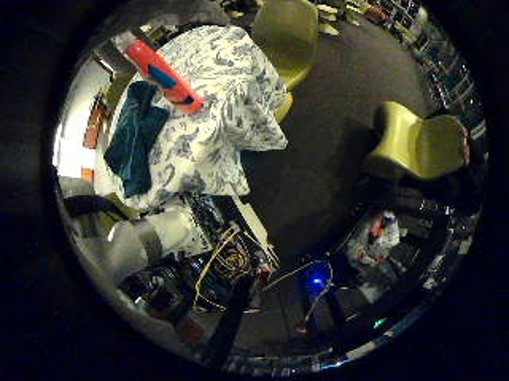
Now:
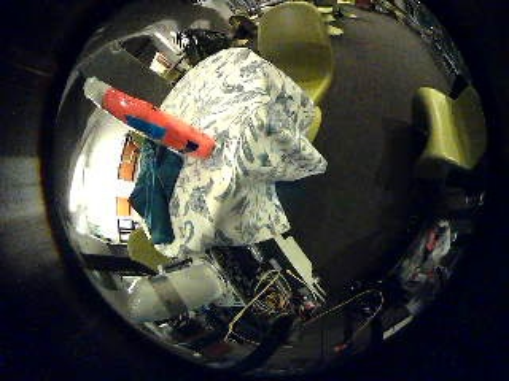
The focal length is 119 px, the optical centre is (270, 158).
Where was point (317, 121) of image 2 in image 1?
[286, 105]
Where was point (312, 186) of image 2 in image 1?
[272, 162]
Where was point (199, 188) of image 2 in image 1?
[185, 136]
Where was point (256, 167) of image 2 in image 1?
[233, 126]
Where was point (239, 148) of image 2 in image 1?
[224, 108]
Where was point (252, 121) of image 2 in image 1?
[236, 91]
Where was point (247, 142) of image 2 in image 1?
[231, 104]
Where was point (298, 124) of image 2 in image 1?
[269, 103]
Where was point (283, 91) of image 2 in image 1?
[264, 73]
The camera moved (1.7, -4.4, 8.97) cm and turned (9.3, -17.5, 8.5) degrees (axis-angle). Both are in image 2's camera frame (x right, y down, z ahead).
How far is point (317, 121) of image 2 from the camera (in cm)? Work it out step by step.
Same point in image 1: (286, 105)
Lens distortion: small
Corrected for the turn = (286, 105) rotated by (-9.3, 17.5, -8.5) degrees = (316, 119)
Disparity in y = 119 - 121 = -2 px, too small to triangulate
Depth by eye ≈ 91.1 cm
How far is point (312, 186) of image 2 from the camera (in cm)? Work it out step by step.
Same point in image 1: (272, 162)
Lens distortion: small
Corrected for the turn = (272, 162) rotated by (-9.3, 17.5, -8.5) degrees = (312, 179)
Disparity in y = 179 - 186 = -7 px, too small to triangulate
Depth by eye ≈ 89.1 cm
